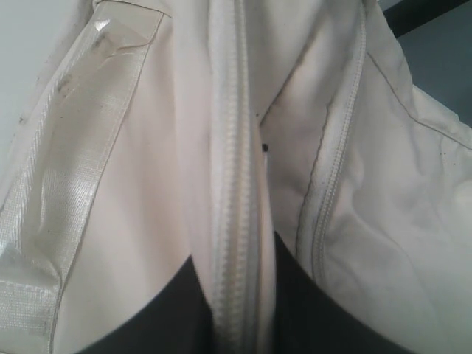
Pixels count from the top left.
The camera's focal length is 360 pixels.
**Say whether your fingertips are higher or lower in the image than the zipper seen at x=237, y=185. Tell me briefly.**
In the image, the fingertips appear lower than the zipper seen at x=237, y=185.

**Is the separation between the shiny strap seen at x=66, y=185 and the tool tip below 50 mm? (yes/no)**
No

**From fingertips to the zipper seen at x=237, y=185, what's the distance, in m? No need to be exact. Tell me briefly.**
The gap between the jaw tips and the zipper seen at x=237, y=185 is about 0.04 m.

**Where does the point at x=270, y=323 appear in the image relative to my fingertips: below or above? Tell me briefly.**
The point at x=270, y=323 appears below the fingertips in the image.

